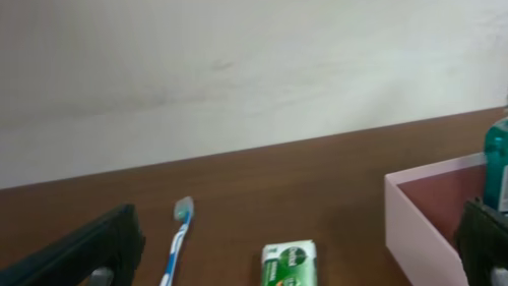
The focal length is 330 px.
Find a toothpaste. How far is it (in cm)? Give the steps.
Pixel: (288, 256)
Endpoints: (262, 263), (314, 263)
Apparent span = 314 - 262 = 52 px
True span ≈ 5.3 cm
Depth = focal length * true span / apparent span = 330 * 5.3 / 52 = 33.6 cm
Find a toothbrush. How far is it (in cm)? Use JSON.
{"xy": [184, 208], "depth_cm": 46.3}
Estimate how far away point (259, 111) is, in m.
0.636
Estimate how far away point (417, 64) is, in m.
0.653
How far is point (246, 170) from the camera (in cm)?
57.5
